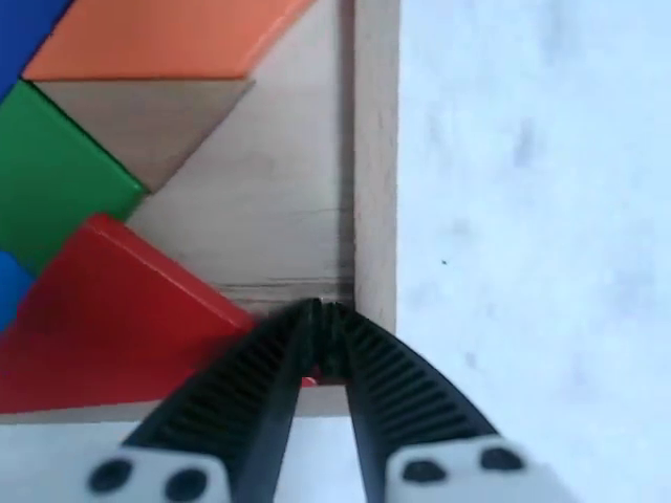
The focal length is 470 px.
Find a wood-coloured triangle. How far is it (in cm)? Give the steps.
Position in the image: (148, 119)
Edge pixels: (144, 80), (145, 186)
Apparent span = √((145 - 144)² + (186 - 80)²) = 106 px
Real span ≈ 2.5 cm
Distance from the camera = focal length × real span / apparent span = 470 × 2.5 / 106 = 11.1 cm
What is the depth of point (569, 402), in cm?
13.2
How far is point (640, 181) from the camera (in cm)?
11.8
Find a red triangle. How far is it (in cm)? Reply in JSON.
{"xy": [106, 326], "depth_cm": 12.5}
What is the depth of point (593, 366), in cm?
13.0
